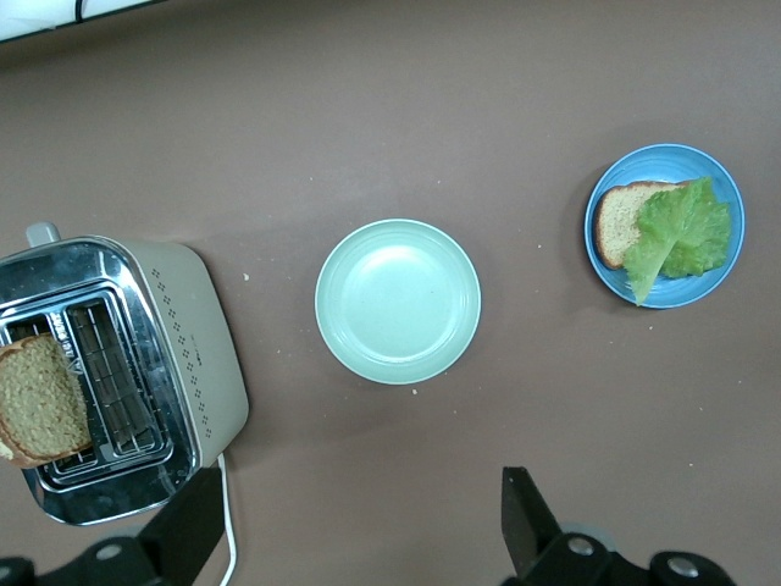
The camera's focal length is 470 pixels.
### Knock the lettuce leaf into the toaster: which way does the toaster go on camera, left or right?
left

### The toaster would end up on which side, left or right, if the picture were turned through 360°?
left

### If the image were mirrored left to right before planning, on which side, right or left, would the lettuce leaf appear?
left

